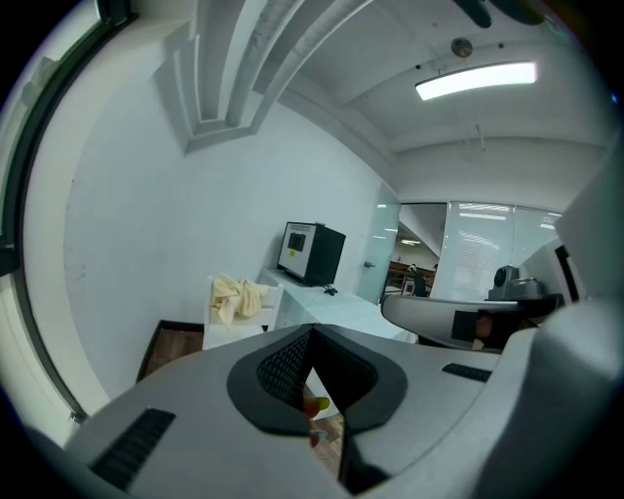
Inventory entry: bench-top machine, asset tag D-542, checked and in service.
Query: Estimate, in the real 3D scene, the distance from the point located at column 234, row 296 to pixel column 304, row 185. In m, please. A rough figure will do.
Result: 1.4m.
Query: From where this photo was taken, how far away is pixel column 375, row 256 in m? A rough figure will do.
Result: 2.4m.
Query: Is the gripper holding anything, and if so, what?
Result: It isn't clear: small red and yellow items show through the gap between the jaws, but they don't plainly look gripped.
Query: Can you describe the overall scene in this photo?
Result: This is a wide, fisheye view of a white-walled indoor room with a long ceiling light and pipes or ducts overhead. A dark box-shaped machine with a light front sits on a white surface near the wall, with a crumpled cream cloth nearby. Glass panels and an open doorway at the back show another room beyond.
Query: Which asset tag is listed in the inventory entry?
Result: D-542
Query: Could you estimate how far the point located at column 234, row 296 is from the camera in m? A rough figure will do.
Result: 0.5m.
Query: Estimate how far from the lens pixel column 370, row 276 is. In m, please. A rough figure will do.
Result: 2.4m.
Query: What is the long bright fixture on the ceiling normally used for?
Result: Lighting the room
